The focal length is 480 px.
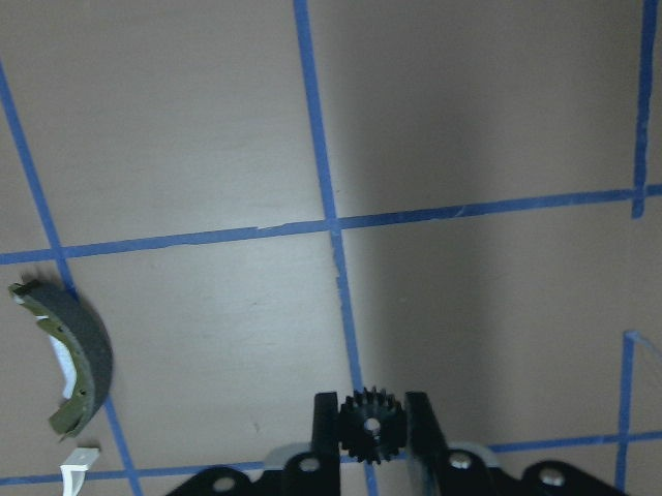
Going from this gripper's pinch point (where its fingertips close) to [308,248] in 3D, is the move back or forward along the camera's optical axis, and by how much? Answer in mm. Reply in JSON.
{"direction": "forward", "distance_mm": 244}

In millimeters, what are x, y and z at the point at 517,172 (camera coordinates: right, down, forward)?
(144, -61, 377)

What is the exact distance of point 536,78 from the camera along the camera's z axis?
0.354m

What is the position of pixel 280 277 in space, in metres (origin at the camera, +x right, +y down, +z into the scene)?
(-0.046, 0.024, 0.414)

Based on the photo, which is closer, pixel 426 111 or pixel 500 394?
pixel 426 111

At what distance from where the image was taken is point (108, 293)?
426 millimetres

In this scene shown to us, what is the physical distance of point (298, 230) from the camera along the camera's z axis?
399mm

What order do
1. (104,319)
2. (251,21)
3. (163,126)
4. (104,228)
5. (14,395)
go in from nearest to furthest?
1. (251,21)
2. (163,126)
3. (104,228)
4. (104,319)
5. (14,395)

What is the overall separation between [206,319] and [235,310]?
0.094 feet

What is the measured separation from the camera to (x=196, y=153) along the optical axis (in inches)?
15.08

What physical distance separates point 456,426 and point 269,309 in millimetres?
210

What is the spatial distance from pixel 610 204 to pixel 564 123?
77mm

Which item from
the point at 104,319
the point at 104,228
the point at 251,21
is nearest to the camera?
the point at 251,21

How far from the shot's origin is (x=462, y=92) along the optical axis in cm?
36.0

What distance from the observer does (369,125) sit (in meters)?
0.370

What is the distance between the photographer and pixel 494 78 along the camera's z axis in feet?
1.167

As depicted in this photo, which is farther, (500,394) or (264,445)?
(264,445)

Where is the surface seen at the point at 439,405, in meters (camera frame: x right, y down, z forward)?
(0.098, 0.145, 0.447)

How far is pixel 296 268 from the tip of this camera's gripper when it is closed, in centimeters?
25.7

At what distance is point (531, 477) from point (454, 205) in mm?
301

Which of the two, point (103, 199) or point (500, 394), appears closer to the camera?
point (103, 199)

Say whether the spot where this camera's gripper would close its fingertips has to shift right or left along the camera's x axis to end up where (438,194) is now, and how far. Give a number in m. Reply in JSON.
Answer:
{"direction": "right", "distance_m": 0.071}

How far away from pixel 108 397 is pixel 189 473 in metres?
0.114

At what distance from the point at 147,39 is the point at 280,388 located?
314 millimetres

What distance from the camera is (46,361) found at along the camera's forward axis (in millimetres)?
451

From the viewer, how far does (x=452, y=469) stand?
11.0cm

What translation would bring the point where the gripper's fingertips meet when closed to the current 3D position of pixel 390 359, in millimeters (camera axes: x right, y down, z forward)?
(39, 41, 274)
